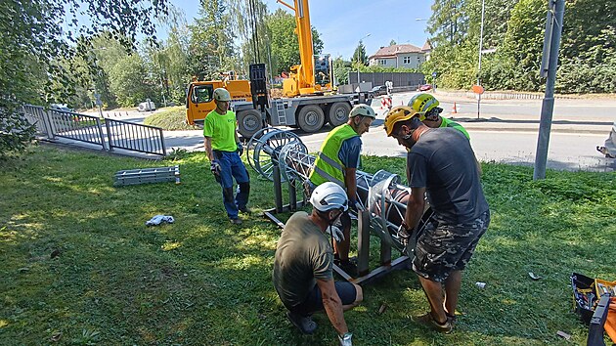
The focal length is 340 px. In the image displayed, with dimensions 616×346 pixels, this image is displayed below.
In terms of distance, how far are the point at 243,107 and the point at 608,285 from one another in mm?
11936

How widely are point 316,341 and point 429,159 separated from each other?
1577 mm

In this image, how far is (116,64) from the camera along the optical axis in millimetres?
37406

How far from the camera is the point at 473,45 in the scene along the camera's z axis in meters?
32.0

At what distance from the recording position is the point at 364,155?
27.4 feet

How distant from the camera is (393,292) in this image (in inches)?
122

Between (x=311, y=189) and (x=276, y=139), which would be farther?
(x=276, y=139)

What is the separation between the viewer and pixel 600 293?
263 cm

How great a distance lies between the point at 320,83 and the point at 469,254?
13.8 meters

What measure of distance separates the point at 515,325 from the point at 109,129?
33.9 feet

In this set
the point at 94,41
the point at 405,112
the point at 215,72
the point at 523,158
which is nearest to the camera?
the point at 405,112

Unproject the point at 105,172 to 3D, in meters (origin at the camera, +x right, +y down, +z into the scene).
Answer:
(-4.60, -0.01, 7.68)

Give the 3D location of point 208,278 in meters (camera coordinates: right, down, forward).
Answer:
(-0.98, 1.04, 3.35)

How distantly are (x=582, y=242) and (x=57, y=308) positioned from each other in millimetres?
5266

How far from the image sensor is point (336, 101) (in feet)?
45.8

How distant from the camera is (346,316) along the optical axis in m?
2.78

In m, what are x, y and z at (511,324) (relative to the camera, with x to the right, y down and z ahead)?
(1.61, 1.19, 2.67)

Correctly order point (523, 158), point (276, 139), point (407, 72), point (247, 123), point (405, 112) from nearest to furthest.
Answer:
point (405, 112)
point (276, 139)
point (523, 158)
point (247, 123)
point (407, 72)

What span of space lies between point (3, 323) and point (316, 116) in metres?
11.9

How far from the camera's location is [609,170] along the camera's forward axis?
6602mm

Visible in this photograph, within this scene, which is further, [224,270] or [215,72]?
[215,72]

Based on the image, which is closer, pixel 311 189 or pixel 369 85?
pixel 311 189

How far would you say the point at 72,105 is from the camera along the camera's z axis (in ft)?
12.8
